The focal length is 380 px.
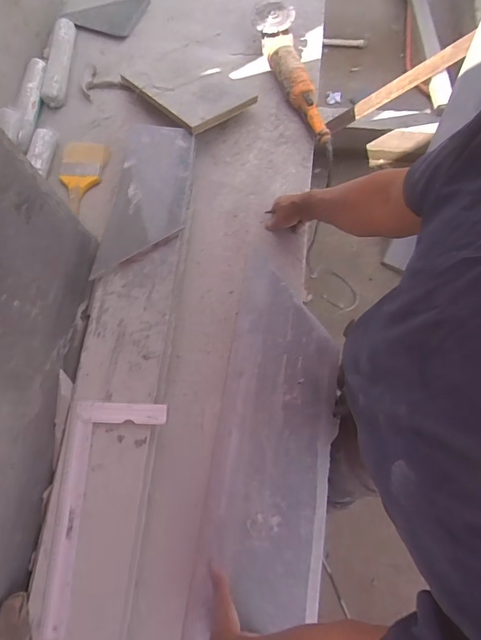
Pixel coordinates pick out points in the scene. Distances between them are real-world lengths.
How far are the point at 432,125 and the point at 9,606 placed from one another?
207.2 centimetres

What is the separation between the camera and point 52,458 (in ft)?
2.328

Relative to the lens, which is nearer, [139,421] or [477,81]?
[139,421]

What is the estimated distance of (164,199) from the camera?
0.807 meters

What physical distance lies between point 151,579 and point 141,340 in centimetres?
42.5

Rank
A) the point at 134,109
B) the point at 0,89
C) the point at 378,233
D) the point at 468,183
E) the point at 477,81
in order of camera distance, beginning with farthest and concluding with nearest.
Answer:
1. the point at 477,81
2. the point at 134,109
3. the point at 0,89
4. the point at 378,233
5. the point at 468,183

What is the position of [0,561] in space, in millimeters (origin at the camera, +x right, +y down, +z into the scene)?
(-372, 376, 593)

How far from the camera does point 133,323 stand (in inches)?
28.83

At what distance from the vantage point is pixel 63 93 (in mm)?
992

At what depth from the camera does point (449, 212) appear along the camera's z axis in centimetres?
29.6

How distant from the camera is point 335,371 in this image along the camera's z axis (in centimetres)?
74.1

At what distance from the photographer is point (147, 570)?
0.675 m

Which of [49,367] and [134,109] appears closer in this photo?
[49,367]

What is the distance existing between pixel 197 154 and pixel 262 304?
16.21 inches

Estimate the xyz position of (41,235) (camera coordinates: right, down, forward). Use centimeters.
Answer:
(-32.1, -13.6, 61.6)

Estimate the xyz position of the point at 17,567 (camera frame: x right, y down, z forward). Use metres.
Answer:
(-0.372, 0.413, 0.636)

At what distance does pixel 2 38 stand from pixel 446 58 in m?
1.326

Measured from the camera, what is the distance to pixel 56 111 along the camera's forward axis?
0.988m

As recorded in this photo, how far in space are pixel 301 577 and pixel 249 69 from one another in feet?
3.824

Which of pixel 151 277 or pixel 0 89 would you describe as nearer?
pixel 151 277

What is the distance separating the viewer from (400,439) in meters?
0.321

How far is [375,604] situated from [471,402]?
145.0 centimetres

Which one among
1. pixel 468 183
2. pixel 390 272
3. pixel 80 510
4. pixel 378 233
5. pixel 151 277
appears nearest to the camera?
pixel 468 183
